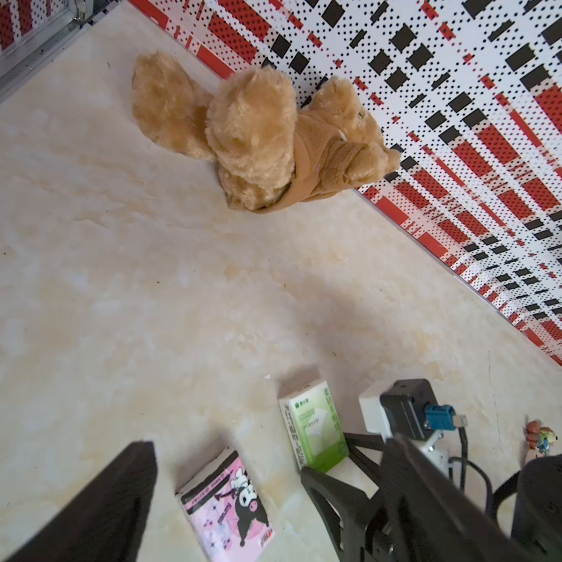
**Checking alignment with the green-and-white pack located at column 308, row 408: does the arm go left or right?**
right

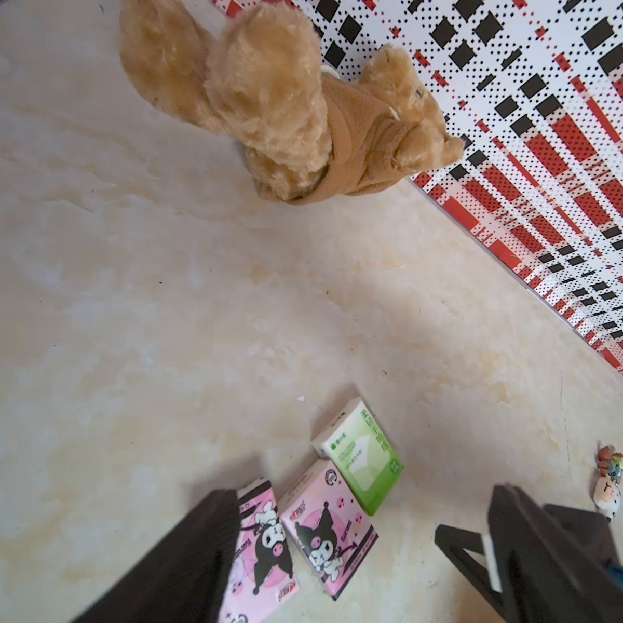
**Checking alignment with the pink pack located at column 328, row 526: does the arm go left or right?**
left

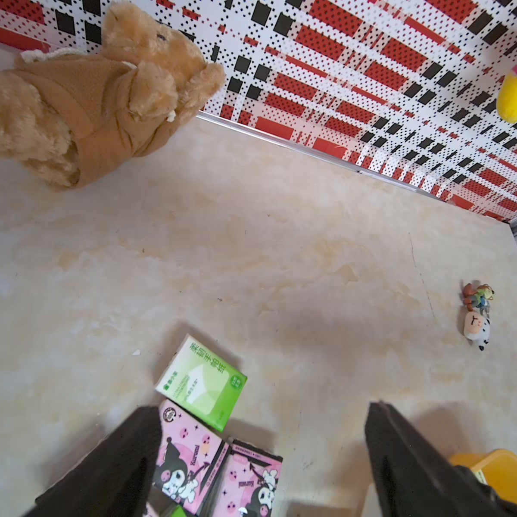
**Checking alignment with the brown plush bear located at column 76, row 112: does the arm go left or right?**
left

